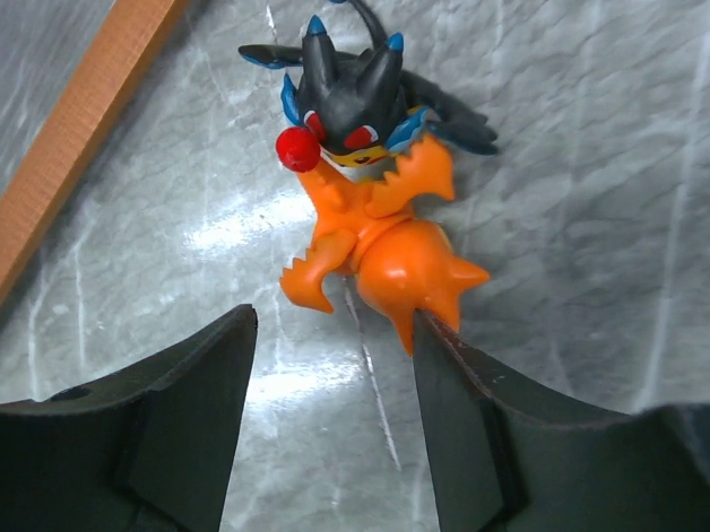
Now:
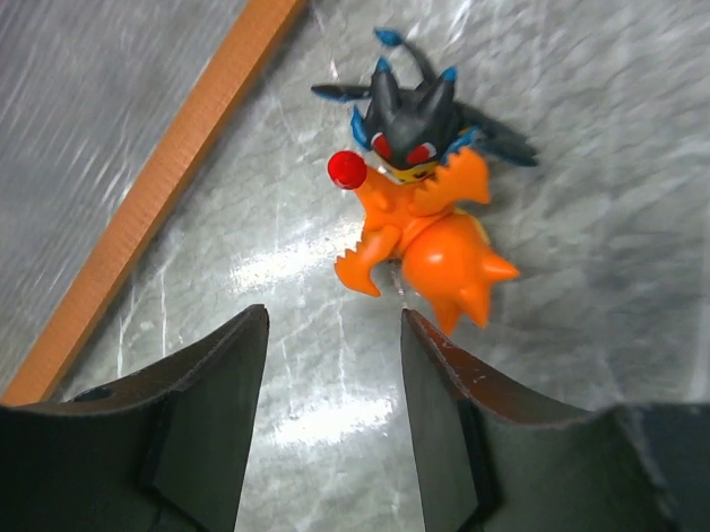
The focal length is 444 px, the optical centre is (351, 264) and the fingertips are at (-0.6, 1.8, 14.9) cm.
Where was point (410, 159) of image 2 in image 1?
[349, 143]
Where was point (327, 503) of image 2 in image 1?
[263, 499]
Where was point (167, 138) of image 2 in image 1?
[69, 92]
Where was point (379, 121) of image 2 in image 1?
[312, 96]
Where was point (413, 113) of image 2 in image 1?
[351, 88]
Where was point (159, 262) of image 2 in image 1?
[73, 238]
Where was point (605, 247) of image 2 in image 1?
[565, 234]
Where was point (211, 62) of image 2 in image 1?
[119, 0]
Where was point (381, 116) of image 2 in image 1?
[314, 91]
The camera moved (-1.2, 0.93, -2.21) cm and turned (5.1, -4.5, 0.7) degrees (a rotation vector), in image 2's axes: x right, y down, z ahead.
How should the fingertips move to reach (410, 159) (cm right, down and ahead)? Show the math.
Same point in image 1: (349, 143)
Lens distortion: small
Without the rotation = (349, 143) rotated by (-5.1, 4.5, -0.7) degrees = (382, 184)
Disparity in x = 382 − 410 = -28 px
Pixels from centre = 382 − 351 = 31 px
Depth = (focal length × move right − pixels from centre × move ahead) ÷ disparity = (444 × (-1.2) − 31 × (-2.21)) ÷ (-28) = (-532.8 − (-68.51)) ÷ (-28) = -464.29 ÷ (-28) = 16.6 cm
Right of the camera = (x − centre x) × depth ÷ focal length = (410 − 351) × 16.6 ÷ 444 = 2.2 cm
Down from the camera = (y − centre y) × depth ÷ focal length = (159 − 264) × 16.6 ÷ 444 = -3.9 cm
Offset = (right, down, depth) − fingertips = (2.2, -3.9, 16.6) − (-0.6, 1.8, 14.9) = (2.8, -5.7, 1.7) cm
Is that point where the fingertips would close? no
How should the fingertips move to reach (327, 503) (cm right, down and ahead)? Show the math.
Same point in image 1: (263, 499)
Lens distortion: small
Without the rotation = (263, 499) rotated by (-5.1, 4.5, -0.7) degrees = (298, 550)
Disparity in y = 550 − 503 = 47 px
Pixels from centre = 550 − 264 = 286 px
Depth = (focal length × move down − pixels from centre × move ahead) ÷ disparity = (444 × 0.93 − 286 × (-2.21)) ÷ 47 = (412.92 − (-632.06)) ÷ 47 = 1044.98 ÷ 47 = 22.2 cm
Right of the camera = (x − centre x) × depth ÷ focal length = (327 − 351) × 22.2 ÷ 444 = -1.2 cm
Down from the camera = (y − centre y) × depth ÷ focal length = (503 − 264) × 22.2 ÷ 444 = 12.0 cm
Offset = (right, down, depth) − fingertips = (-1.2, 12.0, 22.2) − (-0.6, 1.8, 14.9) = (-0.6, 10.2, 7.3) cm
Is that point where the fingertips would close? no
